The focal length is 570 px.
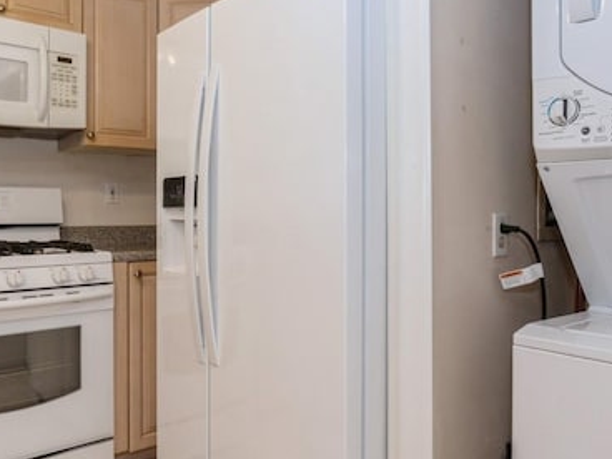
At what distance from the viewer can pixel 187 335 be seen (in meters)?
1.81

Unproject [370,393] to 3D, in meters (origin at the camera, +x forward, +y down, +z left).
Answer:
(1.42, 0.40, -0.15)

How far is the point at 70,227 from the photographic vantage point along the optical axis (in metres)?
2.63

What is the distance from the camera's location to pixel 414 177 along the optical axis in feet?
4.57

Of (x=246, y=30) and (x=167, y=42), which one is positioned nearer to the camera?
(x=246, y=30)

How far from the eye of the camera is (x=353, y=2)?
1363 mm

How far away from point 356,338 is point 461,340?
281 mm

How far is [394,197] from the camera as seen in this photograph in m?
1.45

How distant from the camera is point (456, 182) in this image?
4.82ft

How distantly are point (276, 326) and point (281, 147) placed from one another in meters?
0.47

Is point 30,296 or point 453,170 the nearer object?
point 453,170

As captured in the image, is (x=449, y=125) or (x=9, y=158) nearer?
(x=449, y=125)

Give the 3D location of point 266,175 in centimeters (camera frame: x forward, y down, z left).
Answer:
(153, -15, 11)

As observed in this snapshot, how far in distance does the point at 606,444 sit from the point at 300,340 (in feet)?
2.15

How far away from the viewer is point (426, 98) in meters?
1.38

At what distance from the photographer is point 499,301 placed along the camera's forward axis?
5.36ft

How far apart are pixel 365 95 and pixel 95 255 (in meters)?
1.26

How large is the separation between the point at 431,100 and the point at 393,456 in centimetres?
87

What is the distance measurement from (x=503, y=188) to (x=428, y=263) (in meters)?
0.41

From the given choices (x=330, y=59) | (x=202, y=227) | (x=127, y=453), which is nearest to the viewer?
(x=330, y=59)

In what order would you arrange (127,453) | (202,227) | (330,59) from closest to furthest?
(330,59) → (202,227) → (127,453)

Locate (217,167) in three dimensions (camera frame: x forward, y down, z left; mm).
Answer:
(1678, -187, 270)

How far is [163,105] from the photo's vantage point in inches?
74.2
